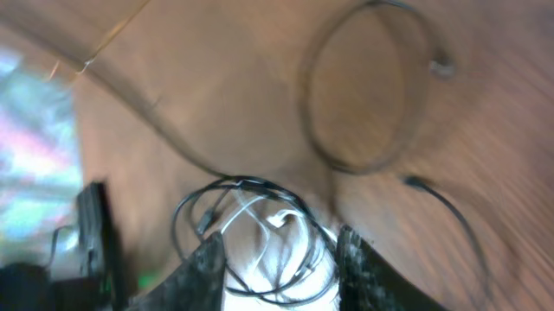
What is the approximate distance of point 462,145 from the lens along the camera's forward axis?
0.281 m

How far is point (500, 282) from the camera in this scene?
24.1 cm

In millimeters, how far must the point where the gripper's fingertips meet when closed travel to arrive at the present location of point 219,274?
19

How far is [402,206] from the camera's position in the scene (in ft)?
0.959

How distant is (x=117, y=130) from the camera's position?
0.571 m

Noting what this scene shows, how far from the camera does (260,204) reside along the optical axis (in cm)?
37.2

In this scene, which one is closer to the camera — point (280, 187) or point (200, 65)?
point (280, 187)

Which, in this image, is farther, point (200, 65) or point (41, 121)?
point (41, 121)

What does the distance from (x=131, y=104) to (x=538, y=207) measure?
636mm

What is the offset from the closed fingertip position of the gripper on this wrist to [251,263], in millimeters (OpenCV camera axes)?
(-29, 104, 259)

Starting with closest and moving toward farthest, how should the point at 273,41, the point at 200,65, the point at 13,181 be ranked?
1. the point at 273,41
2. the point at 200,65
3. the point at 13,181

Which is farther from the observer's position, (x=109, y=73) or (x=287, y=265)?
(x=109, y=73)

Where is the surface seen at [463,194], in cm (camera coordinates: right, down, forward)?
(18.3, 3.9, 27.0)

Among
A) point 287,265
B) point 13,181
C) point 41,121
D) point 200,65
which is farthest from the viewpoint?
point 13,181

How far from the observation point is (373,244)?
11.63 inches

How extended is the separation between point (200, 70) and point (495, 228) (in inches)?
18.39

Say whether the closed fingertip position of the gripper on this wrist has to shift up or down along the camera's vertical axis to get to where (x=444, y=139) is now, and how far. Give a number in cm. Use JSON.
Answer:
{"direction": "up", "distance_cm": 5.0}

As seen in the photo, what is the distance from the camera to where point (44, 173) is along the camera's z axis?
0.924 meters

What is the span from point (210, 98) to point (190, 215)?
0.628 ft

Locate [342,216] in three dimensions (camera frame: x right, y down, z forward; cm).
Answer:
(7.7, 7.1, 31.8)

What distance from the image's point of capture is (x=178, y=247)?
1.364ft

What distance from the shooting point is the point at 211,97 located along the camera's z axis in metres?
0.467

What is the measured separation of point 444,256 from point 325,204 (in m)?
0.126

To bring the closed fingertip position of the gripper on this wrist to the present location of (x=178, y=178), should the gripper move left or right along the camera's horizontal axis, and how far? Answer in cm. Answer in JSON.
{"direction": "left", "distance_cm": 15.4}

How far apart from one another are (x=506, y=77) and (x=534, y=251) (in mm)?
167

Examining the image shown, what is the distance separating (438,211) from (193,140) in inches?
14.04

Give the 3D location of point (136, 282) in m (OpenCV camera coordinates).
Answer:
(-0.217, 0.202, 0.437)
